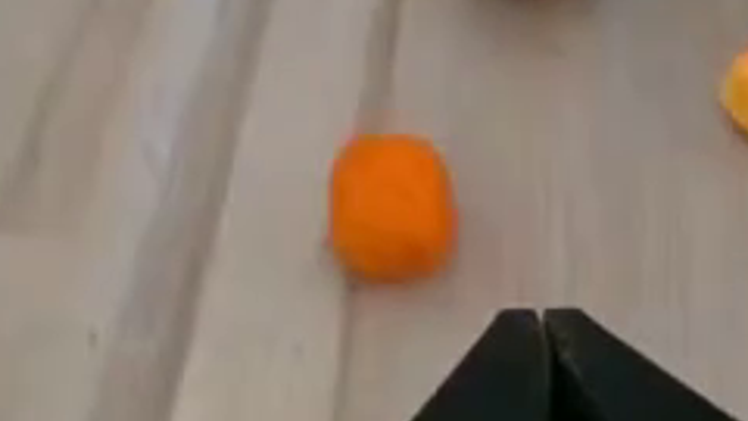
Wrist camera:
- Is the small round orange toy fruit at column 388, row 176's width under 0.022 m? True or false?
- false
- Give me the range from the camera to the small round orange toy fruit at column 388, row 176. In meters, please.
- about 0.283 m
